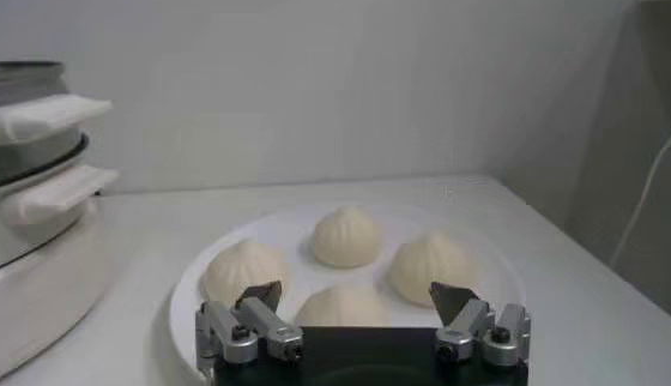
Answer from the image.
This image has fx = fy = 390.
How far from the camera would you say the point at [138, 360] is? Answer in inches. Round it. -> It's about 12 in away.
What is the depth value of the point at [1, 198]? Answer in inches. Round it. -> Around 10 in.
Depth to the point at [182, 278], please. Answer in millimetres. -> Looks like 367 mm.
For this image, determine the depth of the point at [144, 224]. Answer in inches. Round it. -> About 20 in.
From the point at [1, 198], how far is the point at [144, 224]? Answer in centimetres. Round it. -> Around 26 cm.
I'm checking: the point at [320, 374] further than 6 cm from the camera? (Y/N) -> Y.
